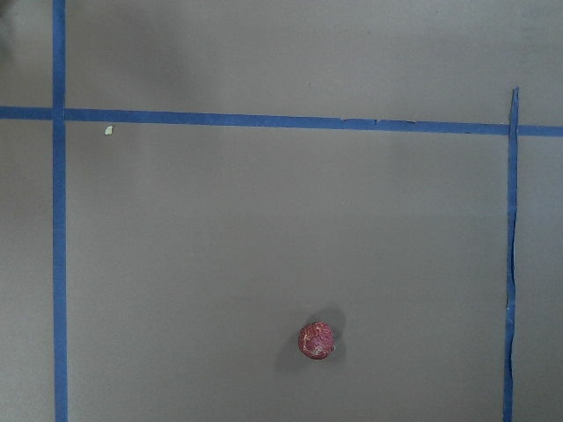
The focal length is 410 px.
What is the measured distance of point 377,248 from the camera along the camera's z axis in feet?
1.201

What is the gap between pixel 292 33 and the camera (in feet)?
1.149

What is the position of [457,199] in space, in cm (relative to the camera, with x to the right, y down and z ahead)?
(16.2, -1.3, 37.6)

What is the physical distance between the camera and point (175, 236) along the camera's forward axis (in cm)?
34.1

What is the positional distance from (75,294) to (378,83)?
312 mm

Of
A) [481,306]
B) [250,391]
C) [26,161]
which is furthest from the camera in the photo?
[481,306]

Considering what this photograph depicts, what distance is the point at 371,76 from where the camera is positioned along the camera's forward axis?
36.1cm

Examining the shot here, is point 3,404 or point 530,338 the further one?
point 530,338

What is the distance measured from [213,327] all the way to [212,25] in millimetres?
253

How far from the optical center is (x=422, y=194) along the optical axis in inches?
14.61

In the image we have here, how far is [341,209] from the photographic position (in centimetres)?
36.1

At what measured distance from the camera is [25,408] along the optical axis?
1.075 feet

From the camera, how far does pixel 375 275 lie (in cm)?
36.7

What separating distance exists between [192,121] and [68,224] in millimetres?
130

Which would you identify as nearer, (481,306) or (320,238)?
(320,238)

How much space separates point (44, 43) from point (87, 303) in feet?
0.691

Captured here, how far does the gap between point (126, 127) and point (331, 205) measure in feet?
0.600

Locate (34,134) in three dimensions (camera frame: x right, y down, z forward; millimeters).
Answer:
(-196, -62, 323)

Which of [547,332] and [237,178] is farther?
[547,332]

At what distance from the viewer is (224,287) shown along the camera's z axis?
0.348 metres

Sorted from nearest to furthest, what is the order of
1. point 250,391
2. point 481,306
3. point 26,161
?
1. point 26,161
2. point 250,391
3. point 481,306

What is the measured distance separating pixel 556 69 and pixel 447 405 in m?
0.334

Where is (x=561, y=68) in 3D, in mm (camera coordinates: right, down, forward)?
(267, -139, 388)
